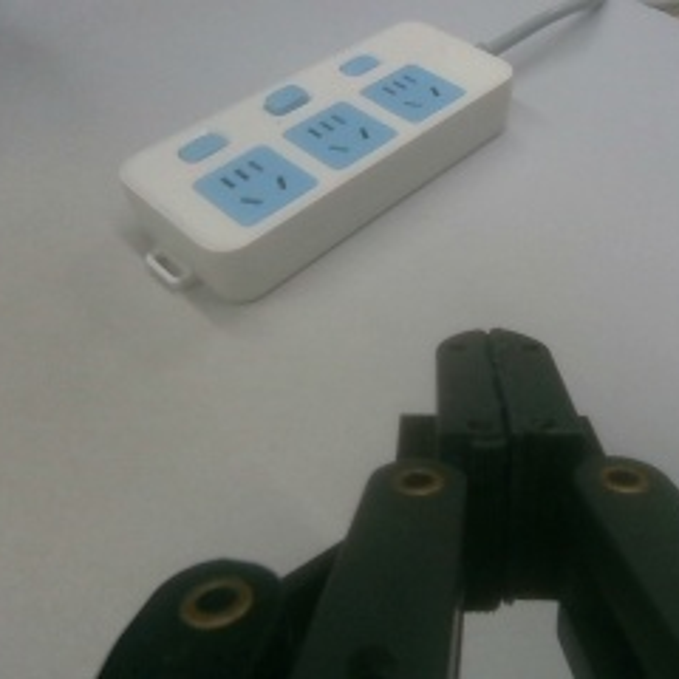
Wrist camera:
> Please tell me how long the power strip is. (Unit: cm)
17.1cm.
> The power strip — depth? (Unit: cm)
22.1cm.
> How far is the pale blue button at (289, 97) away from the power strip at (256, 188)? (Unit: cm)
5.5cm.
